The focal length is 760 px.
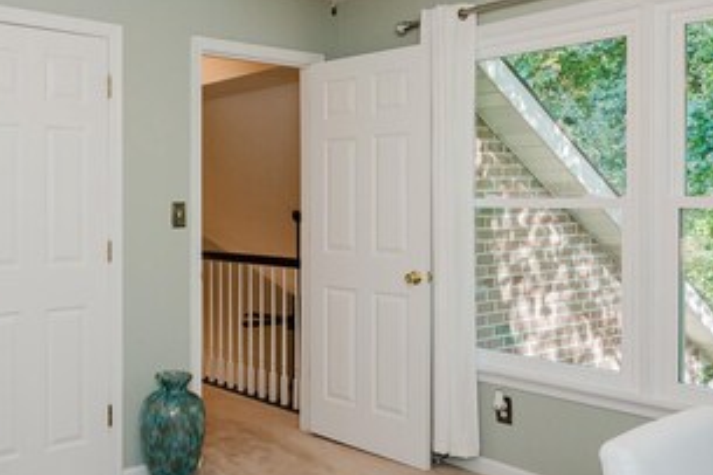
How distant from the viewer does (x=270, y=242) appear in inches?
244

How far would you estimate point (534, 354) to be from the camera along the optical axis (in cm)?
371

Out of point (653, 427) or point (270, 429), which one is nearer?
point (653, 427)

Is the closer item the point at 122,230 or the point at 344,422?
the point at 122,230

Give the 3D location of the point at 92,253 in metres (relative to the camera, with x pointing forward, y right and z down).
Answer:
(3.32, -1.20, 0.08)

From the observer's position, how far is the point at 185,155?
3642mm

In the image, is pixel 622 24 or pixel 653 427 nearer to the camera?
pixel 653 427

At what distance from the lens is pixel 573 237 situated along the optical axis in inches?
141

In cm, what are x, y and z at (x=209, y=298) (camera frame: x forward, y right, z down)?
(557, -110, 45)

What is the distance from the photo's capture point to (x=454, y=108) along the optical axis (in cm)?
371

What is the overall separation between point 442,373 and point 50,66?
2304 mm

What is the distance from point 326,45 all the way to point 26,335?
2306 millimetres

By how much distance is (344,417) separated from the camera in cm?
413

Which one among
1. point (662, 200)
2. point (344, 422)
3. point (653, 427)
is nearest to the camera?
point (653, 427)

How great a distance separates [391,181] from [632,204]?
110 centimetres

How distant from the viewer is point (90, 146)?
3276mm

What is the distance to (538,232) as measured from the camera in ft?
12.1

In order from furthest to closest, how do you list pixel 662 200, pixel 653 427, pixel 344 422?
pixel 344 422 → pixel 662 200 → pixel 653 427

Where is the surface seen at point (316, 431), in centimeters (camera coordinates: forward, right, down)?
(426, -24, 105)

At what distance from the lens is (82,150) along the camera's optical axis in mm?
3253

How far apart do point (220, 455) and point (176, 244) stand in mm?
1112

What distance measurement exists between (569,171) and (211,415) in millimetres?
2491

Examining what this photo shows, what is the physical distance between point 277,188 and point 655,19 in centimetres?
324
